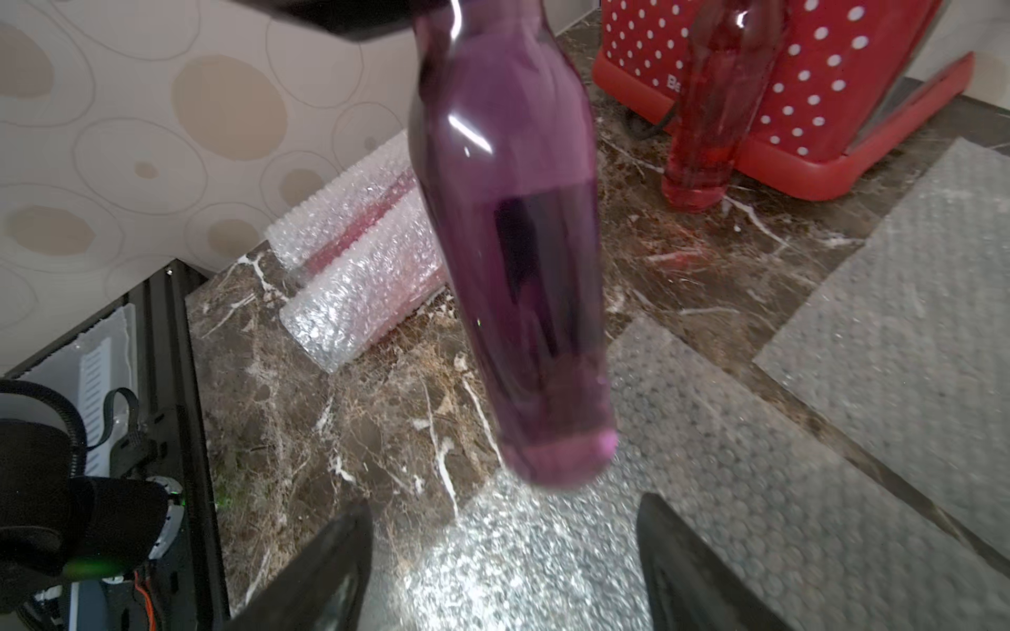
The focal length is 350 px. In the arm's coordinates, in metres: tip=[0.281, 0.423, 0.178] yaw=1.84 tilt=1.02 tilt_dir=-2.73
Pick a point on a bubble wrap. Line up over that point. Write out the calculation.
Bubble wrap: pixel (373, 285)
Spot straight below the gripper: (562, 531)
Error right in the image ≈ -0.133 m
Error up in the image ≈ 0.159 m
Image right, in the arm's axes = (cos(yaw), sin(yaw)) = (cos(1.84), sin(1.84)) = (-0.266, 0.964)
Image up, in the arm's axes = (-sin(yaw), cos(yaw)) = (-0.964, -0.266)
Move = error right × image right + error up × image up = -0.133 × (-0.266, 0.964) + 0.159 × (-0.964, -0.266) = (-0.118, -0.171) m
Goal = tip + move = (0.281, 0.423) + (-0.118, -0.171) = (0.163, 0.252) m
Distance to move = √((-0.118)² + (-0.171)²) = 0.208 m
Lined up already (within 0.02 m)? 0.208 ≥ 0.02, so no
